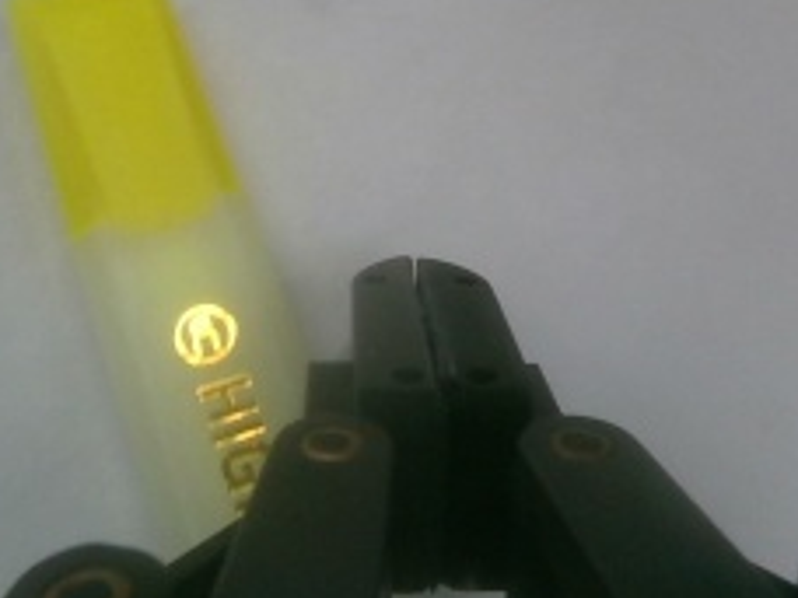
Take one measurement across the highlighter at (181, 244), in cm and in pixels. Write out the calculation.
True size ≈ 2.6 cm
Edge pixels: (78, 277), (252, 222)
Apparent size = √((252 − 78)² + (277 − 222)²) = 182 px
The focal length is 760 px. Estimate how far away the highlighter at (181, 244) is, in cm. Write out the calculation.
Distance from the camera = focal length × true size ÷ apparent size = 760 × 2.6 ÷ 182 = 10.9 cm
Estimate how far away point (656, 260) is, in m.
0.130
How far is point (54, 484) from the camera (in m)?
0.099
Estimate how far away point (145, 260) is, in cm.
11.1
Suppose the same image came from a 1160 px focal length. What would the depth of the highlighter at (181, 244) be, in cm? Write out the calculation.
Distance from the camera = focal length × true size ÷ apparent size = 1160 × 2.6 ÷ 182 = 16.6 cm
